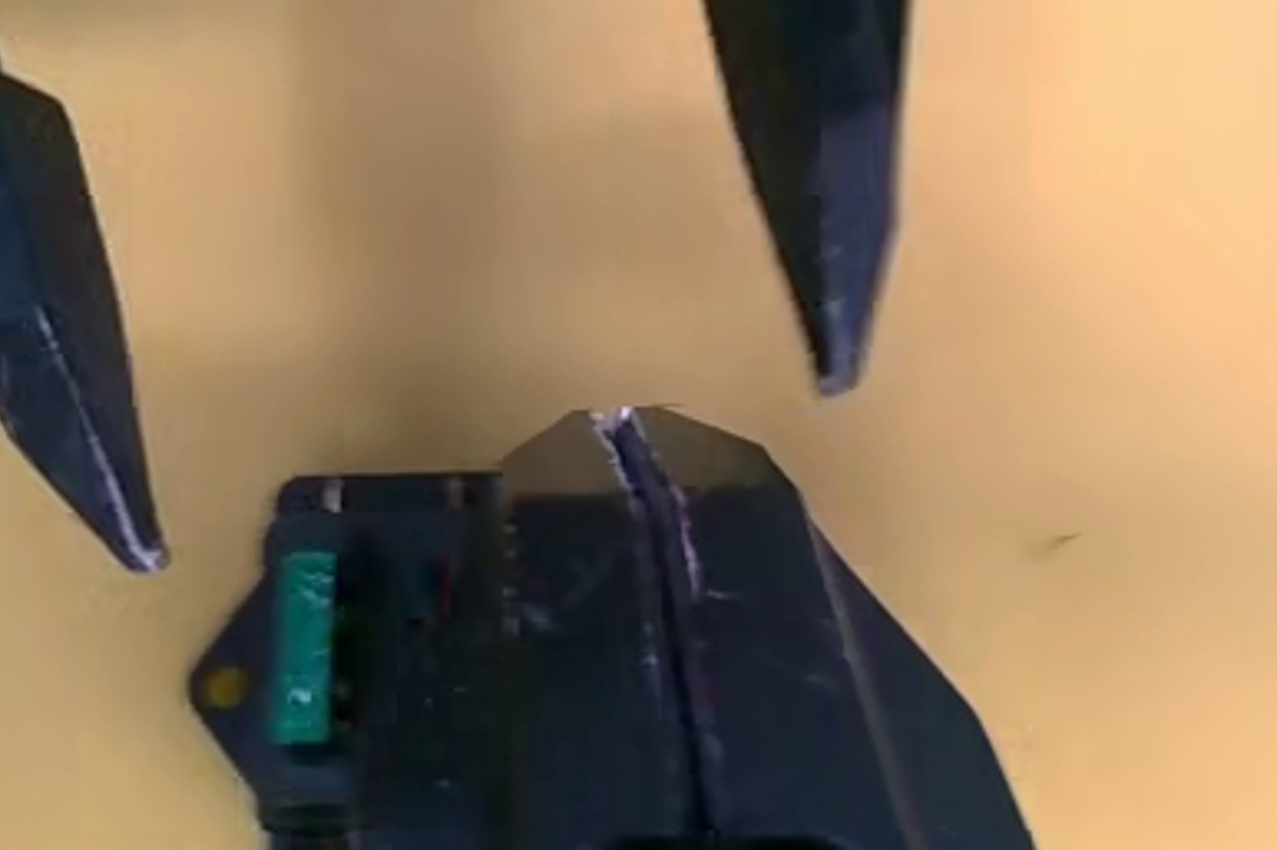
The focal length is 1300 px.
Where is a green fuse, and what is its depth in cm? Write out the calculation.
Location: (299, 716)
Opposite edges: (299, 747), (310, 555)
Span in pixels = sqrt((310 - 299)^2 + (747 - 555)^2) = 192 px
True span: about 1.9 cm
Distance = focal length * true span / span in pixels = 1300 * 1.9 / 192 = 12.9 cm
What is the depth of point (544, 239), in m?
0.186
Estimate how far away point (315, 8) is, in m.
0.195
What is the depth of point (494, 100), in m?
0.192
